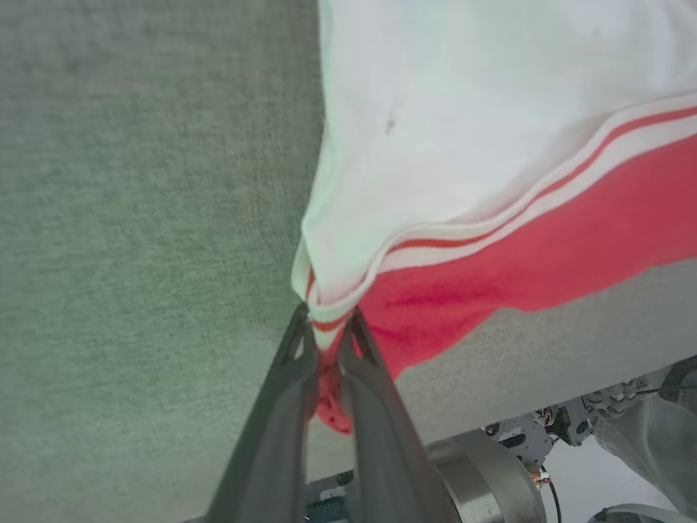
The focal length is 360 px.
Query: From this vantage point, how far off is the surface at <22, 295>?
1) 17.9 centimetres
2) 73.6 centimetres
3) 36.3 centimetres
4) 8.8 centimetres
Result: 4) 8.8 centimetres
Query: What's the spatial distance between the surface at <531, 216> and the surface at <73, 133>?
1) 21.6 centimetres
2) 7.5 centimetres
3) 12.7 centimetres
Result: 3) 12.7 centimetres
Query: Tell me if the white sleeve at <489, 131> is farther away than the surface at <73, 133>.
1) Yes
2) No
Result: 1) Yes
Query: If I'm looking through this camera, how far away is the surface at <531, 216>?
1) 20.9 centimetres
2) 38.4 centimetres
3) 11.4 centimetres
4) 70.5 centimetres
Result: 3) 11.4 centimetres
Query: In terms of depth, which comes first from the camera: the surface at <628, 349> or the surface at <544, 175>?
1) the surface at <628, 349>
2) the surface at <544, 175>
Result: 2) the surface at <544, 175>
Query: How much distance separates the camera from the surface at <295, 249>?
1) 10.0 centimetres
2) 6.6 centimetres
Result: 1) 10.0 centimetres
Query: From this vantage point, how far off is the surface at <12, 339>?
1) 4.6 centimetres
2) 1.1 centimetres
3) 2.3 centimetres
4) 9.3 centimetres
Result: 4) 9.3 centimetres
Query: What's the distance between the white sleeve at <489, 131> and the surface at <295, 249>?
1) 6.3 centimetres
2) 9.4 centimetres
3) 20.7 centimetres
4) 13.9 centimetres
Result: 1) 6.3 centimetres
